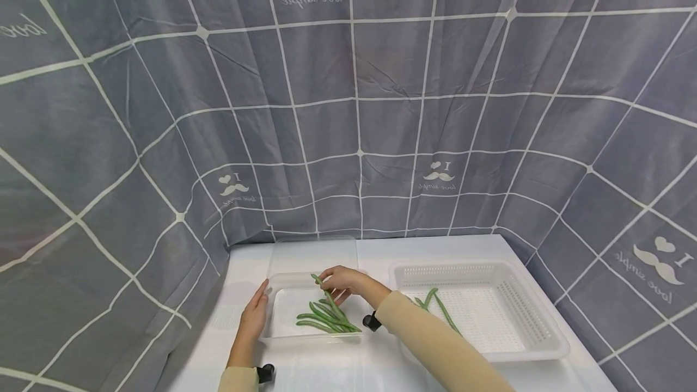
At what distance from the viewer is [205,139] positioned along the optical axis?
2.085 feet

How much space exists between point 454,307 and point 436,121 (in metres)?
0.549

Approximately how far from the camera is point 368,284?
0.531 metres

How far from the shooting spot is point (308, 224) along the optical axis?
34.62 inches

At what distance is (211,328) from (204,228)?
0.289m

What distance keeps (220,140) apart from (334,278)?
0.477 meters

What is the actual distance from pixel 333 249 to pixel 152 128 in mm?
611

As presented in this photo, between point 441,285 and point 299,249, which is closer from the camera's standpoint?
point 441,285

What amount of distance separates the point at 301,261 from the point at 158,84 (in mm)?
629

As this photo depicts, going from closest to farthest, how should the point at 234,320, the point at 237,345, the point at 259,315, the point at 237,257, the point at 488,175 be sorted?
the point at 237,345 < the point at 259,315 < the point at 234,320 < the point at 488,175 < the point at 237,257

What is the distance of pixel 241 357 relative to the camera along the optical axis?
505 mm

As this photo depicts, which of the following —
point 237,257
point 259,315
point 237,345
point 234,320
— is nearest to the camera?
point 237,345

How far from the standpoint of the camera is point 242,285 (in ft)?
2.587

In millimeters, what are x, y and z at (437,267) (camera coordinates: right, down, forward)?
(236, 222, 709)

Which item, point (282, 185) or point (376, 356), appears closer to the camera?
point (376, 356)

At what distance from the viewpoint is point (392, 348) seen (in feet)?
2.077

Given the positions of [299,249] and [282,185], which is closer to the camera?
[282,185]

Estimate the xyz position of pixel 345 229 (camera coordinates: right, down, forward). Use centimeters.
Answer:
(-2.2, 13.3, 89.8)

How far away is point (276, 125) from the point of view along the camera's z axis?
2.095 ft

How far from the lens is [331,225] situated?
88.6cm

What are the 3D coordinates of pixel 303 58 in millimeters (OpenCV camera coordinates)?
(-102, -319, 537)

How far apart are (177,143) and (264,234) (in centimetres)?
43.1

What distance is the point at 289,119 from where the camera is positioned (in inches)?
24.32
